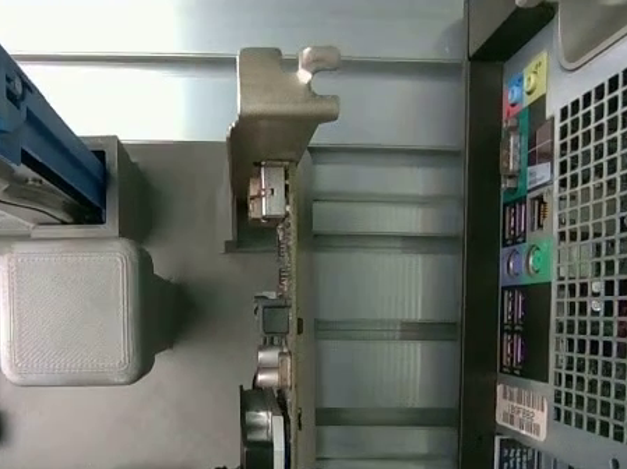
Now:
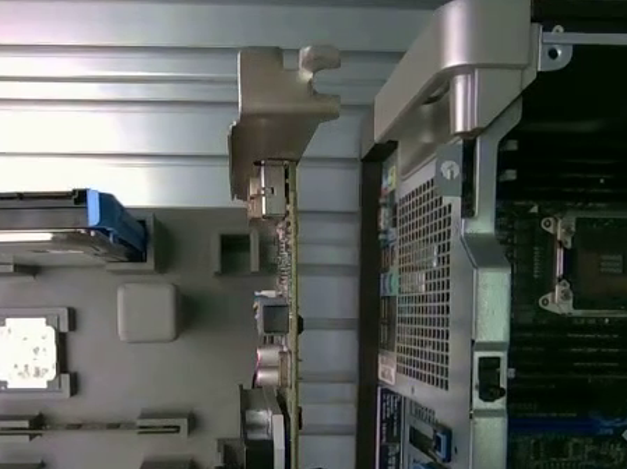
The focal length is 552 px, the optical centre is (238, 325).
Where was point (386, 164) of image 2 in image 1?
[513, 62]
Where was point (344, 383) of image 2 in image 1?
[434, 427]
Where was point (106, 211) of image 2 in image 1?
out of view
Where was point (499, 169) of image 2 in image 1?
out of view
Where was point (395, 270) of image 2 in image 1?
[549, 236]
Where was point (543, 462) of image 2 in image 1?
out of view
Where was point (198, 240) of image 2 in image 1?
[199, 194]
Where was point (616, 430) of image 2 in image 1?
out of view
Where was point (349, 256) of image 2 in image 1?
[443, 220]
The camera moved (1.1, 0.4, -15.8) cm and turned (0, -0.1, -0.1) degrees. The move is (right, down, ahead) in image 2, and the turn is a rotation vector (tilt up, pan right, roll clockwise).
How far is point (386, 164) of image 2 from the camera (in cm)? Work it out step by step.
Match in image 1: (513, 62)
Lens distortion: small
With the camera's turn undone = (513, 62) rotated by (0, 0.1, 0.1) degrees = (515, 62)
Parallax in x = 515 - 386 = 129 px
Pixels from centre = 515 - 238 = 277 px
Depth = (focal length * move right - pixels from centre * move ahead) / parallax = (552 * 1.1 - 277 * (-15.8)) / 129 = (607.2 - (-4376.6)) / 129 = 4983.8 / 129 = 38.6 cm
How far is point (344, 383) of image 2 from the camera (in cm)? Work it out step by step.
Match in image 1: (434, 427)
Lens distortion: small
With the camera's turn undone = (434, 427) rotated by (0, 0.1, 0.1) degrees = (435, 427)
Parallax in x = 435 - 344 = 91 px
Pixels from centre = 435 - 238 = 197 px
Depth = (focal length * move right - pixels from centre * move ahead) / parallax = (552 * 1.1 - 197 * (-15.8)) / 91 = (607.2 - (-3112.6)) / 91 = 3719.8 / 91 = 40.9 cm
